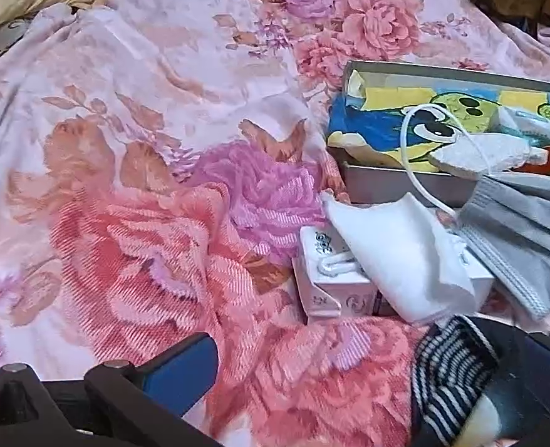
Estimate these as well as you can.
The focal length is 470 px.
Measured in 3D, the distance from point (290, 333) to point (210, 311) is 0.042 m.
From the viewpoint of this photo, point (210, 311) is 0.228 m away.
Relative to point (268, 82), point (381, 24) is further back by 0.175 m.
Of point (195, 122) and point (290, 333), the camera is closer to point (290, 333).
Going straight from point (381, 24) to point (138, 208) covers 0.543 m.
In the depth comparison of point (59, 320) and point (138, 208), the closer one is point (59, 320).
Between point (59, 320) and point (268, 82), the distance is 0.364 m.
